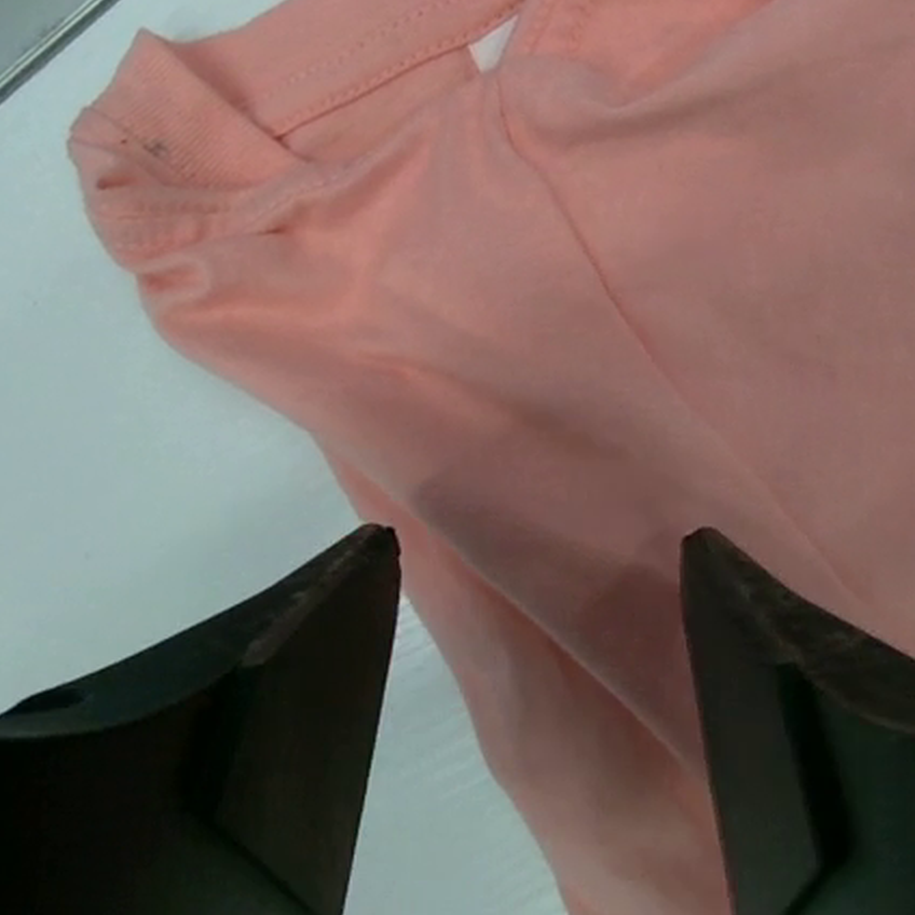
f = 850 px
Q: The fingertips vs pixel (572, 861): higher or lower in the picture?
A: higher
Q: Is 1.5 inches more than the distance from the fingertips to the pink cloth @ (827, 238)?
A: no
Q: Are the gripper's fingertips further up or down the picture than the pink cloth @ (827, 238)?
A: down
